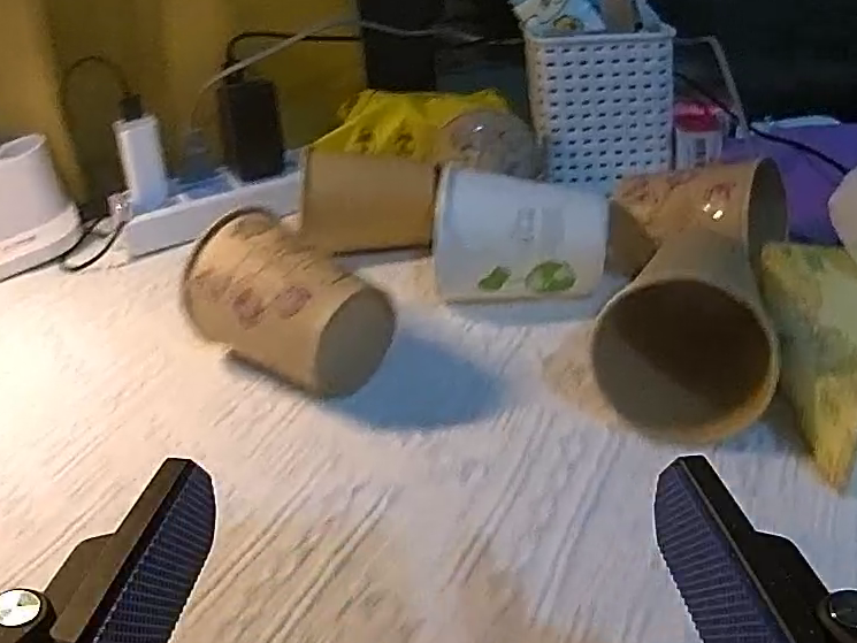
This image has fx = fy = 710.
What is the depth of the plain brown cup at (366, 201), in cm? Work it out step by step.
Physical size: about 5.9 cm
Edges: (360, 253), (373, 155)
Size in pixels = sqrt((373 - 360)^2 + (253 - 155)^2) = 99 px
Distance from the camera = focal length * physical size / size in pixels = 710 * 5.9 / 99 = 42.3 cm
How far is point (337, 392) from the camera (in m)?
0.31
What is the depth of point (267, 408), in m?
0.31
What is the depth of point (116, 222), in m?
0.47
